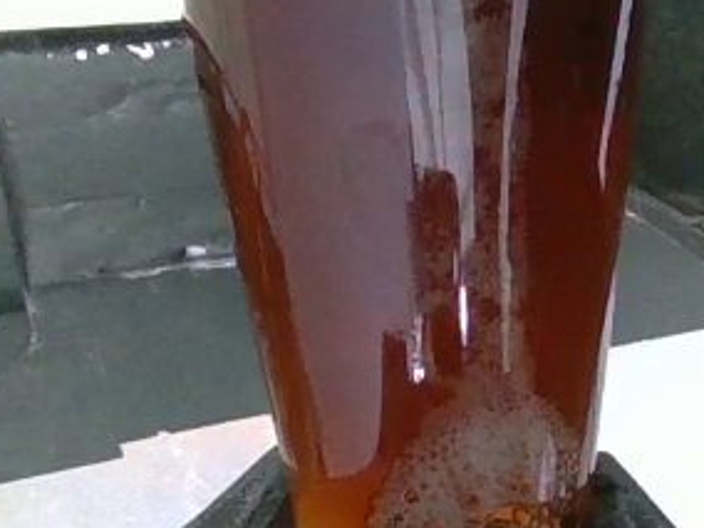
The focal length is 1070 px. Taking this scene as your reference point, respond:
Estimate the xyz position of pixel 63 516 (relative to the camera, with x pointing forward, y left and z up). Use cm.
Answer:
(33.5, 8.7, -7.7)

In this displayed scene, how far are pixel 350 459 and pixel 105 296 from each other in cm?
19.8

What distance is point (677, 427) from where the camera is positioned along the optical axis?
39.8 centimetres

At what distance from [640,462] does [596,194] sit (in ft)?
1.02

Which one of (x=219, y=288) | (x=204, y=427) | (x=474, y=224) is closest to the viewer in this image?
(x=474, y=224)

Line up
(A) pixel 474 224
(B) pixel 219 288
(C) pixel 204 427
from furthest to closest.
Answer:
(C) pixel 204 427 → (B) pixel 219 288 → (A) pixel 474 224

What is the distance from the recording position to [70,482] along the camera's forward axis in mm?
330

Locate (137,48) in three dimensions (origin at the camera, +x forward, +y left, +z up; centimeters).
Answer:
(27.6, 5.1, 5.2)

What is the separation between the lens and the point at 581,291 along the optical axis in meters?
0.12

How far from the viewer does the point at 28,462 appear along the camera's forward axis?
32.2 cm

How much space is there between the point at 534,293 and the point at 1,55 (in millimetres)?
192

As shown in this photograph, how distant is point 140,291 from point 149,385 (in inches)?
1.26

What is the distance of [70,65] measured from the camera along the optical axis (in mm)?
273

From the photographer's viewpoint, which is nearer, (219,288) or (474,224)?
(474,224)

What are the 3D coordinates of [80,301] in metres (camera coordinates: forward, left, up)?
(0.301, 0.072, -0.011)

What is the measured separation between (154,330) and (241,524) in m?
0.21

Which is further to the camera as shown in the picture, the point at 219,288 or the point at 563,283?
the point at 219,288

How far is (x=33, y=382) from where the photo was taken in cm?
30.9

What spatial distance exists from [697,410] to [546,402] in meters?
0.30

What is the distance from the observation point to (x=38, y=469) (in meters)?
0.32

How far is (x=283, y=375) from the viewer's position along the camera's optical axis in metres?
0.12

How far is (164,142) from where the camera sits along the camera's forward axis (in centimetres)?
28.9
